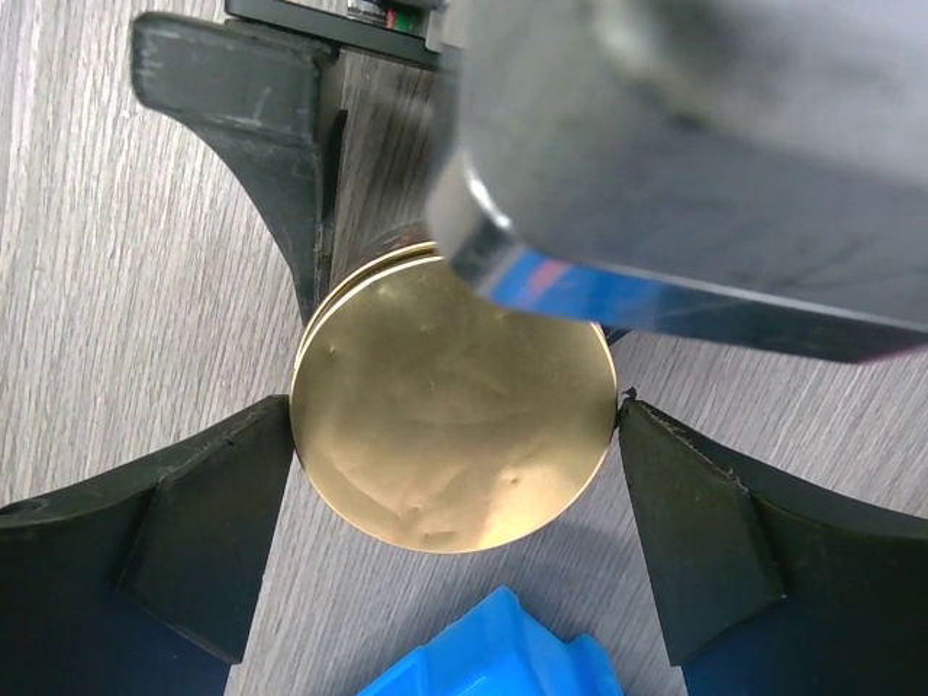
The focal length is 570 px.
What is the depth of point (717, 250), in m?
0.032
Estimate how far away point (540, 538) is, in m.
0.231
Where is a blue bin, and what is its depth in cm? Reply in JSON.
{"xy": [495, 651], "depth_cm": 18.6}
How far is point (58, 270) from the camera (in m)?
0.188
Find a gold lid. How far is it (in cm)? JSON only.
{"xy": [453, 416], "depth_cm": 13.9}
